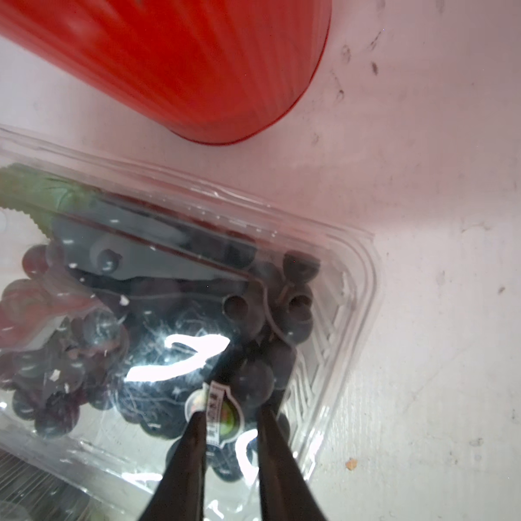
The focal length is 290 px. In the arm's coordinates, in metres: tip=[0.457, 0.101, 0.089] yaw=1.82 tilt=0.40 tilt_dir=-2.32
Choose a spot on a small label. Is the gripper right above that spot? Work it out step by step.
Small label: at (215, 413)
Going straight down, the gripper lands at: (243, 404)
Gap right in the image ≈ -0.010 m
Gap up in the image ≈ -0.004 m
Image right, in the arm's axes = (cos(yaw), sin(yaw)) = (cos(1.82), sin(1.82)) = (-0.247, 0.969)
Image up, in the arm's axes = (-sin(yaw), cos(yaw)) = (-0.969, -0.247)
Move = gap right · image right + gap up · image up = -0.010 · (-0.247, 0.969) + (-0.004) · (-0.969, -0.247) = (0.006, -0.009) m
Goal = tip + move = (0.457, 0.101) + (0.006, -0.009) = (0.463, 0.092) m
Distance to move = √(0.006² + (-0.009)²) = 0.011 m
Lined up (within 0.02 m)? 0.011 < 0.02, so yes
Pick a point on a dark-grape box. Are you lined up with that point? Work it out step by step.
Dark-grape box: at (102, 293)
Going straight down, the gripper lands at: (243, 404)
Gap right in the image ≈ -0.058 m
Gap up in the image ≈ 0.035 m
Image right, in the arm's axes = (cos(yaw), sin(yaw)) = (cos(1.82), sin(1.82)) = (-0.247, 0.969)
Image up, in the arm's axes = (-sin(yaw), cos(yaw)) = (-0.969, -0.247)
Move = gap right · image right + gap up · image up = -0.058 · (-0.247, 0.969) + 0.035 · (-0.969, -0.247) = (-0.020, -0.065) m
Goal = tip + move = (0.457, 0.101) + (-0.020, -0.065) = (0.437, 0.036) m
Distance to move = √((-0.020)² + (-0.065)²) = 0.068 m
Lined up (within 0.02 m)? 0.068 ≥ 0.02, so no
